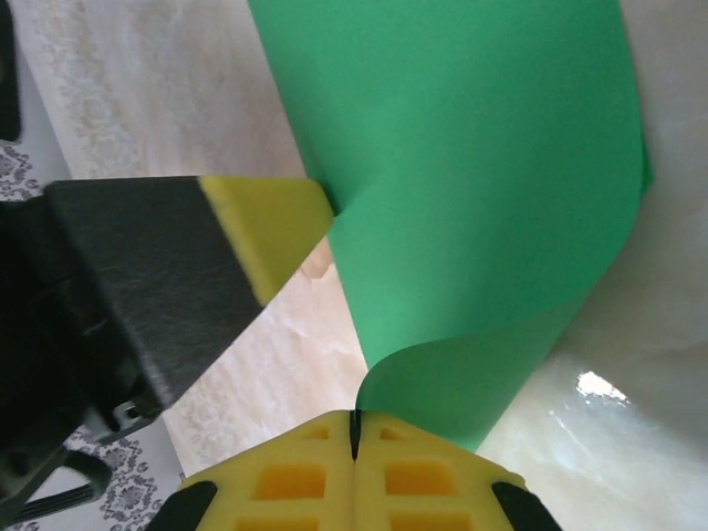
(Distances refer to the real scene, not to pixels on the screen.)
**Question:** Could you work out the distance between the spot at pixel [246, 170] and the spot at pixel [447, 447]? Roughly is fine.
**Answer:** Approximately 14 centimetres

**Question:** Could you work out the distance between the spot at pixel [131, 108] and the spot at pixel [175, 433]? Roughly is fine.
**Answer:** Approximately 42 centimetres

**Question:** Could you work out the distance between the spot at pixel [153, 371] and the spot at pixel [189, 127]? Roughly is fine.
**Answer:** Approximately 14 centimetres

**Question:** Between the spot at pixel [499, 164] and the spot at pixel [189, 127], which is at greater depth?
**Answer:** The spot at pixel [189, 127]

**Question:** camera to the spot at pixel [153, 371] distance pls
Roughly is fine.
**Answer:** Approximately 10 centimetres

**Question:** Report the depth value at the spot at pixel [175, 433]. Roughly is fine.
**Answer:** Approximately 54 centimetres

